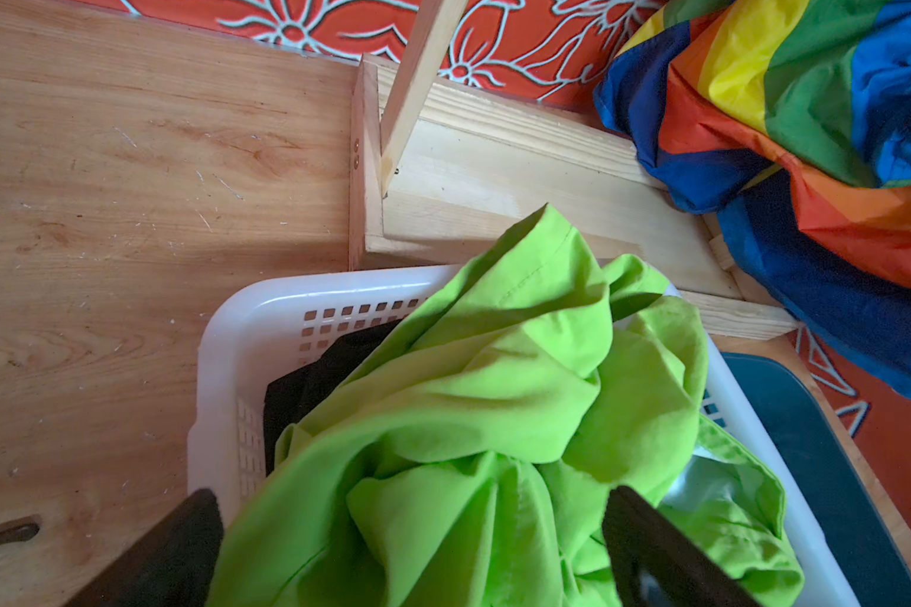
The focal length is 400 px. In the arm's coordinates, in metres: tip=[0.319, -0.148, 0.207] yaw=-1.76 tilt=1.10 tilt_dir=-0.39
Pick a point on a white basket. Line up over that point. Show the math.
White basket: pixel (279, 322)
Spot straight below the gripper: (298, 543)
Offset right in the picture ~ -0.036 m
Offset up in the picture ~ 0.089 m
Picture right, in the arm's axes = (cos(yaw), sin(yaw)) = (cos(-1.76), sin(-1.76)) = (-0.188, -0.982)
Picture up, in the arm's axes = (-sin(yaw), cos(yaw)) = (0.982, -0.188)
Move = offset right * picture right + offset up * picture up = -0.036 * (-0.188, -0.982) + 0.089 * (0.982, -0.188) = (0.094, 0.019) m
New position = tip + move = (0.319, -0.148) + (0.094, 0.019) = (0.413, -0.129) m
Length of the move = sqrt(0.094**2 + 0.019**2) = 0.096 m
Lined up to begin with (within 0.02 m)? 0.096 >= 0.02, so no
